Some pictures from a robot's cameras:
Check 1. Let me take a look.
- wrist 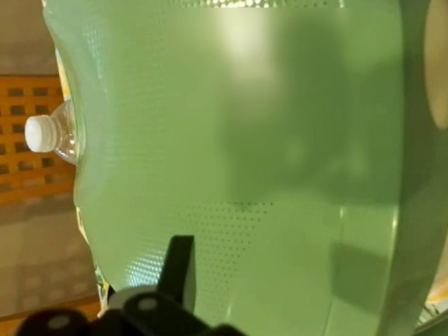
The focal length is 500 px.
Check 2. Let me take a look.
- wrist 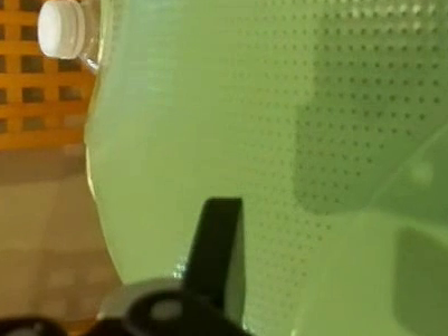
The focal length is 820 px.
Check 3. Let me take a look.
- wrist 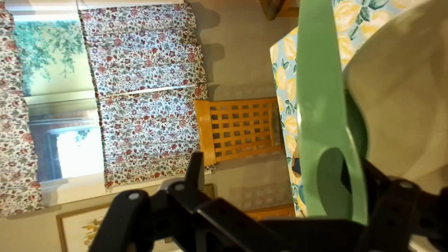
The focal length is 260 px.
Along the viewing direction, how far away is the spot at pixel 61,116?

157.1 centimeters

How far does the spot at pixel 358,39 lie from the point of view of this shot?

57.8 centimeters

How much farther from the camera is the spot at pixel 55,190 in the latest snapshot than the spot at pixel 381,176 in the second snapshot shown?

132.7 centimeters

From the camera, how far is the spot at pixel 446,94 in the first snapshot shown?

15.5 centimeters

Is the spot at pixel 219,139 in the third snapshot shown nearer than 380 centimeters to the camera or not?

yes

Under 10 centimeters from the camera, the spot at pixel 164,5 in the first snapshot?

no

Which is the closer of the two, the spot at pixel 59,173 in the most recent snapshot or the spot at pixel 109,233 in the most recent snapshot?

the spot at pixel 109,233 in the most recent snapshot

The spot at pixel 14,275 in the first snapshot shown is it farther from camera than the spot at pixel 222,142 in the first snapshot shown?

yes

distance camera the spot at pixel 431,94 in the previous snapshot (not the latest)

14.7 centimeters

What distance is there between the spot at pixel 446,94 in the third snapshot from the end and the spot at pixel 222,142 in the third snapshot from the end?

8.0 centimeters

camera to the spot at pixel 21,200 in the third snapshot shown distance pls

139.6 centimeters

